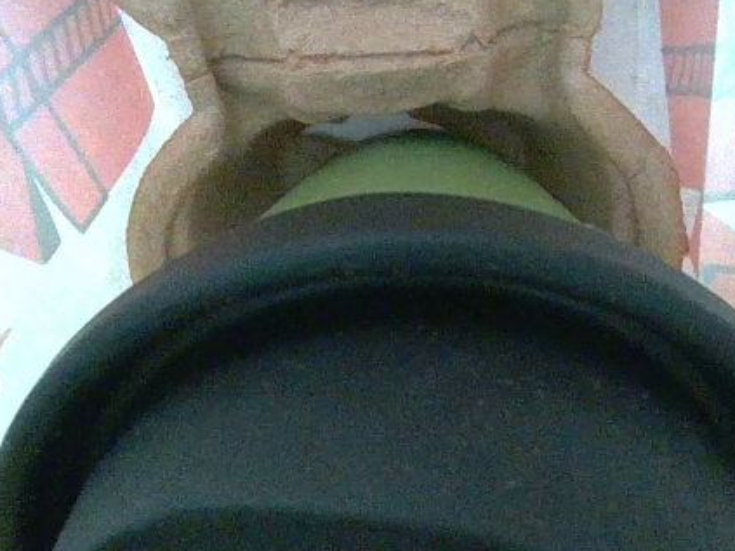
[request] How far does the camera sit from the pulp cup carrier at (x=358, y=18) (meters)? Digits only.
[reply] 0.122
[request] Looking at this photo, is the point at (x=499, y=294) farther from the camera than the point at (x=622, y=195)? True or false?
[reply] false
[request] Would the takeout coffee at (x=412, y=376) be more than 0.1 m from the camera in this shot? True or false?
[reply] false
[request] Quick one: depth of the point at (x=718, y=477) (meters)? Digits only.
[reply] 0.063
[request] What is the direct line distance between the takeout coffee at (x=412, y=376) and the pulp cup carrier at (x=358, y=18) (meters)? Digits only.
[reply] 0.081
